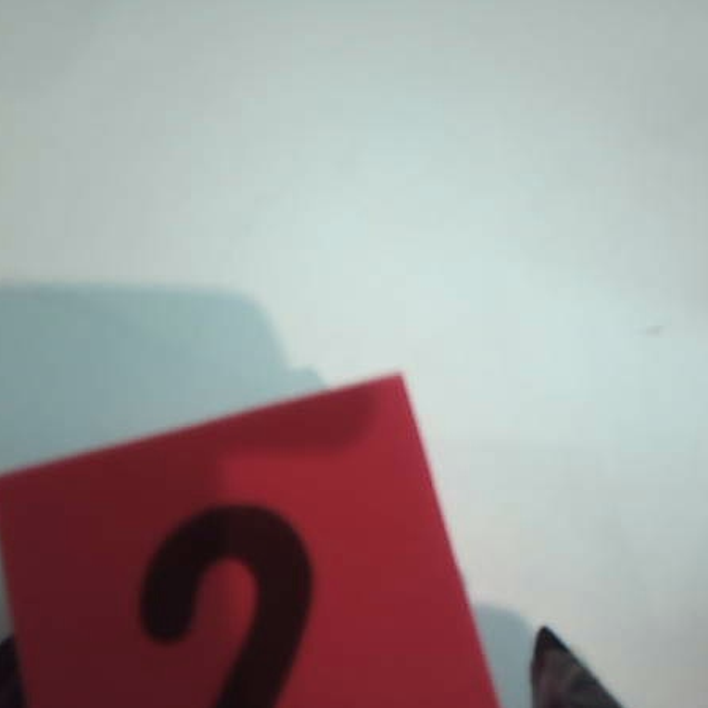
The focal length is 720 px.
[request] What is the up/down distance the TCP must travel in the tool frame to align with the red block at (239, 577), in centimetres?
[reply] up 1.8 centimeters
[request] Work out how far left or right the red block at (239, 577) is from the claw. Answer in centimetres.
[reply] left 0.4 centimeters
